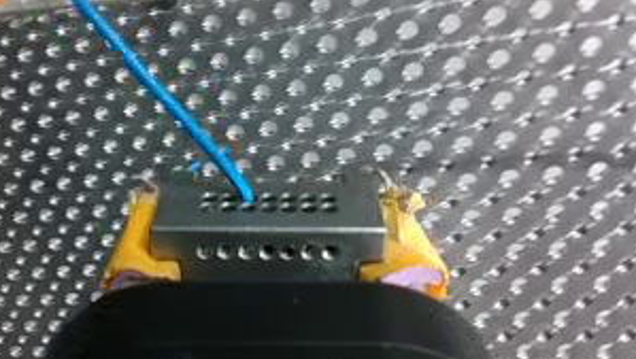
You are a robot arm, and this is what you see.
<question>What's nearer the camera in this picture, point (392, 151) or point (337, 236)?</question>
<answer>Point (337, 236) is closest.</answer>
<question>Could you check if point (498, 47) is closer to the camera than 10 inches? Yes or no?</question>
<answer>No.</answer>
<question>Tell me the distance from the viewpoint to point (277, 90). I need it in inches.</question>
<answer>I'd say 14.5 inches.</answer>
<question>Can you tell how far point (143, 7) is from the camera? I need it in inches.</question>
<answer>Roughly 14.0 inches from the viewpoint.</answer>
